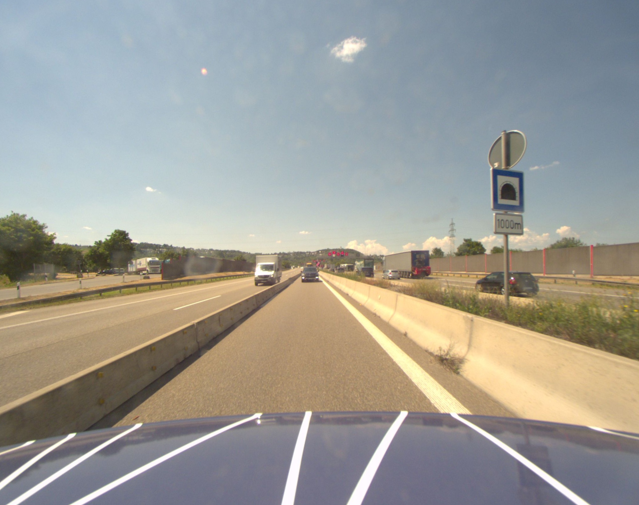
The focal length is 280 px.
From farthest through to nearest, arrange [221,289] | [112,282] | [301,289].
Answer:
[112,282], [221,289], [301,289]

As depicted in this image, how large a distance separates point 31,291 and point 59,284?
795cm

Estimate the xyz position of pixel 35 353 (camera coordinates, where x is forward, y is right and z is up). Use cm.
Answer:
(584, -624, -222)

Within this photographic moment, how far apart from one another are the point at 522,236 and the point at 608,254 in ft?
112

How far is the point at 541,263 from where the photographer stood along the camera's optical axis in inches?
1478

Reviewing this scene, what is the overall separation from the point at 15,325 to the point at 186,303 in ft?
20.4

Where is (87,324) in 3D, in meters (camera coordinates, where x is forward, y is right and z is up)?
(9.22, -7.95, -2.47)

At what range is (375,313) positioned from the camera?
29.6 feet

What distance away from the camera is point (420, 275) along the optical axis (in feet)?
125

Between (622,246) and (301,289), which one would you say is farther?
(622,246)

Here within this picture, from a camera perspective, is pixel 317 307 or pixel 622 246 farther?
pixel 622 246

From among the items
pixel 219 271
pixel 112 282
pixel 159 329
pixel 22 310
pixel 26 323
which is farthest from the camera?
pixel 219 271

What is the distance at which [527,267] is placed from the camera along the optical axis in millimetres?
39921

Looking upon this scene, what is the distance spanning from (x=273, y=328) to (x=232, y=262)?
236 ft

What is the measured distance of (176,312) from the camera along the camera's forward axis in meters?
11.4

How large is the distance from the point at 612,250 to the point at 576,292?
1639cm

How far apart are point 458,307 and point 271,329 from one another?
474cm

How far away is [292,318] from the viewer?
932 cm

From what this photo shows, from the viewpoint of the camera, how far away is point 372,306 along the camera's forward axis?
32.0ft

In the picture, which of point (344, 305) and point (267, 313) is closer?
point (267, 313)

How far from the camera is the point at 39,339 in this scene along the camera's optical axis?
23.6 ft

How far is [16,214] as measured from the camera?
3770cm

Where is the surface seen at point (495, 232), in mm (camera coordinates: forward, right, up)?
(5685, 3409, 372)
